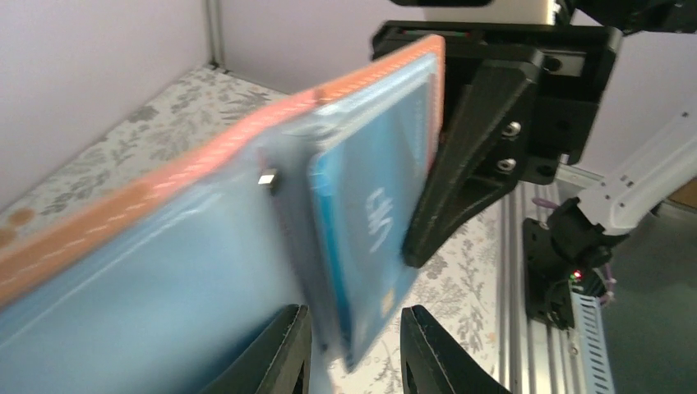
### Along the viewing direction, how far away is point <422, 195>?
roughly 129 millimetres

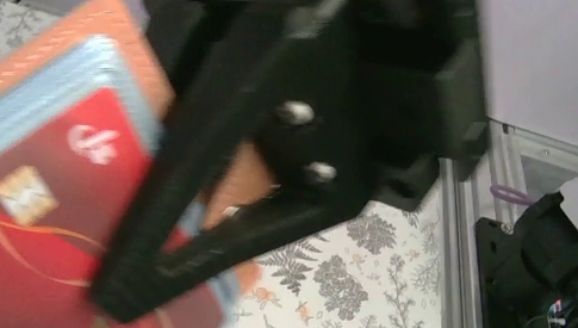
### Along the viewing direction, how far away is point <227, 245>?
roughly 130 millimetres

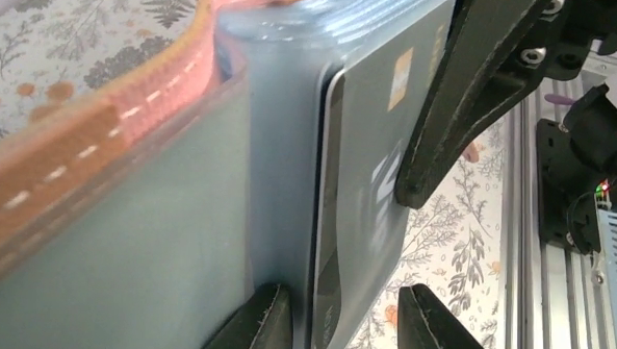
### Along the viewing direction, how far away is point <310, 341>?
roughly 97 millimetres

